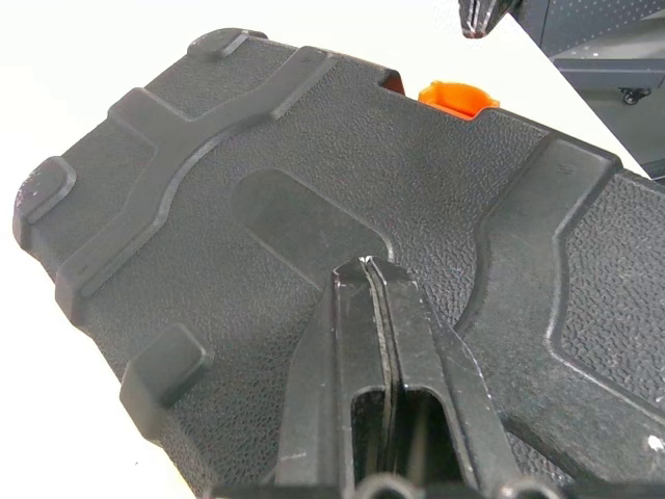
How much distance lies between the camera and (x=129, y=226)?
5.89 inches

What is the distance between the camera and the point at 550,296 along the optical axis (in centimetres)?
9.8

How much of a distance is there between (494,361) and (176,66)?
6.83 inches

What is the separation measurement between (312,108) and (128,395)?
10.4cm

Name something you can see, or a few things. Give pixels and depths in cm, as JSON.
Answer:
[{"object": "lid", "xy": [261, 199], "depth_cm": 14.0}]

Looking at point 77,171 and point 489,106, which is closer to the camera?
point 489,106

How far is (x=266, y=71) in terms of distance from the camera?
0.551ft

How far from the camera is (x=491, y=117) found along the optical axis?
0.125 meters

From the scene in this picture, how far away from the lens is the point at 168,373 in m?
0.110

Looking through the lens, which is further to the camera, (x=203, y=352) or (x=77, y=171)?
(x=77, y=171)

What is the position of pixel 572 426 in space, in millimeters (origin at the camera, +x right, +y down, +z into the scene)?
(48, 35, 81)

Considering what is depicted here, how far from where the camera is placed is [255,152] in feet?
0.512

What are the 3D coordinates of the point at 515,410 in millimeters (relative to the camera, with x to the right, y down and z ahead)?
(38, 33, 84)

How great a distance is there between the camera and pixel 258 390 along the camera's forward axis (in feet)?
0.338

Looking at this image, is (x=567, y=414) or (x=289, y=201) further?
(x=289, y=201)

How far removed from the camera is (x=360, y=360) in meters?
0.063

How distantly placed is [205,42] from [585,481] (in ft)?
0.647

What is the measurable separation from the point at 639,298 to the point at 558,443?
4.1cm
